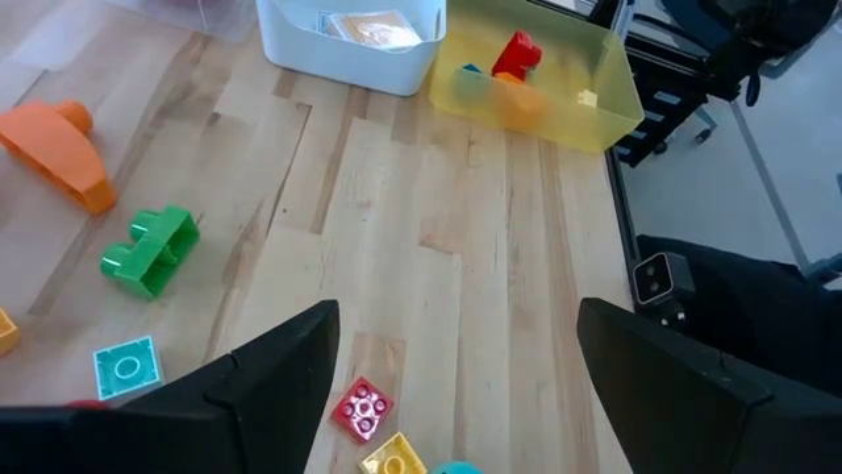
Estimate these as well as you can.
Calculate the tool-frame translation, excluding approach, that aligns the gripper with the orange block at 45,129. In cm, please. 30.0 centimeters left; 2.5 centimeters up
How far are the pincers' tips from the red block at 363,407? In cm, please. 21.8 centimeters
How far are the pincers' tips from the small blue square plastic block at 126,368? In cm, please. 26.0 centimeters
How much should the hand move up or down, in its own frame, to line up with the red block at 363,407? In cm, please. 15.6 centimeters down
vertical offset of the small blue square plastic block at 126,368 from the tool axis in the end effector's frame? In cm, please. 11.1 centimeters down
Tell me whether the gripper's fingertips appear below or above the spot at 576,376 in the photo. above
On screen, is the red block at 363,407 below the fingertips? yes
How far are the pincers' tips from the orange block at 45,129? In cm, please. 38.1 centimeters
